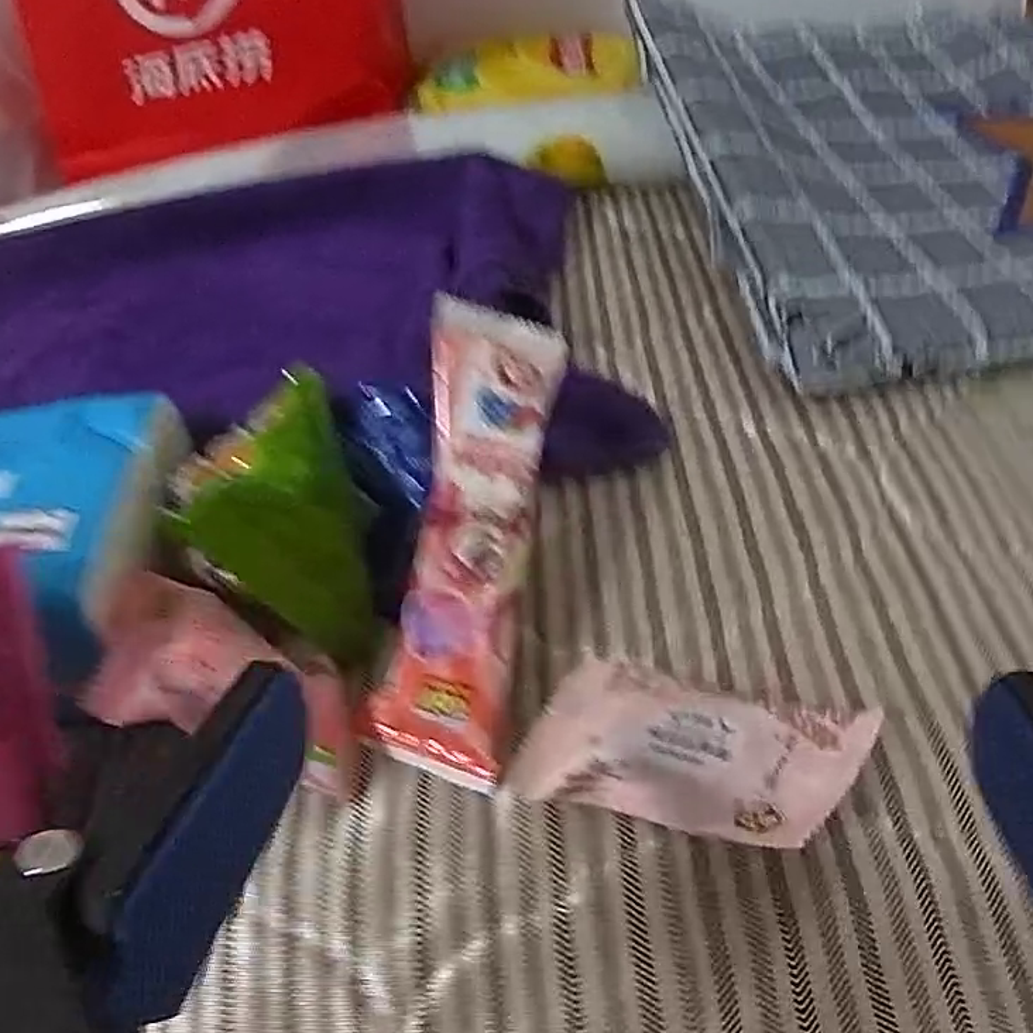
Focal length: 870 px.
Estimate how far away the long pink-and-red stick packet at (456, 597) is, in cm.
22.6
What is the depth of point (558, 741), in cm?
19.3
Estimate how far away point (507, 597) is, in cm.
20.7
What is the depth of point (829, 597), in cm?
23.9
